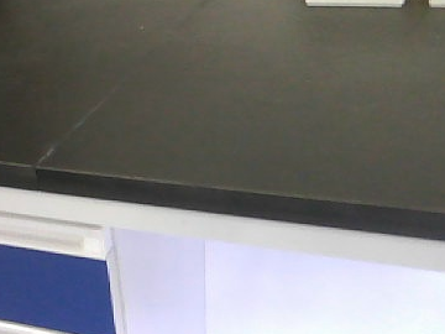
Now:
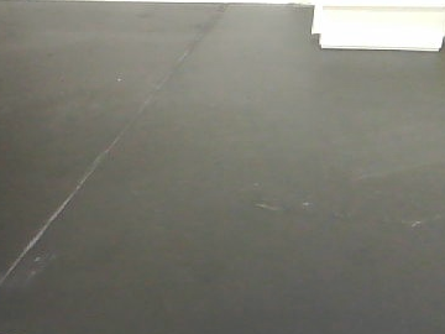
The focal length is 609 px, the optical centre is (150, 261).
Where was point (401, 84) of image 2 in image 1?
[367, 29]
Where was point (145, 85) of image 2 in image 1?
[163, 32]
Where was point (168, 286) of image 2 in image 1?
[176, 143]
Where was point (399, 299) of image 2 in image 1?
[333, 147]
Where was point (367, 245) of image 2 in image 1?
[318, 121]
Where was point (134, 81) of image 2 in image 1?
[154, 28]
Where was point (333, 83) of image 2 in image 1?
[313, 29]
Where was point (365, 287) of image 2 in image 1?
[311, 142]
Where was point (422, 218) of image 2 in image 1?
[360, 106]
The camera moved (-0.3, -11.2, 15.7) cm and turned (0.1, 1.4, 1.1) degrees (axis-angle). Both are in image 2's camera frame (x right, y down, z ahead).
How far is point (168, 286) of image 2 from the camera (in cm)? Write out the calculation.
In image 1: (176, 143)
Lens distortion: small
Without the rotation = (176, 143) rotated by (-0.1, -1.4, -1.1) degrees = (159, 144)
Parallax in y = 144 - 286 = -142 px
Pixels from centre = 144 - 261 = -117 px
Depth = (focal length * move down - pixels from centre * move ahead) / parallax = (609 * (-11.2) - (-117) * 15.7) / (-142) = (-6820.8 - (-1836.9)) / (-142) = -4983.9 / (-142) = 35.1 cm
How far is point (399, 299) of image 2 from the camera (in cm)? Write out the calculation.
In image 1: (333, 147)
Lens distortion: small
Without the rotation = (333, 147) rotated by (-0.1, -1.4, -1.1) degrees = (315, 146)
Parallax in y = 146 - 299 = -153 px
Pixels from centre = 146 - 261 = -115 px
Depth = (focal length * move down - pixels from centre * move ahead) / parallax = (609 * (-11.2) - (-115) * 15.7) / (-153) = (-6820.8 - (-1805.5)) / (-153) = -5015.3 / (-153) = 32.8 cm
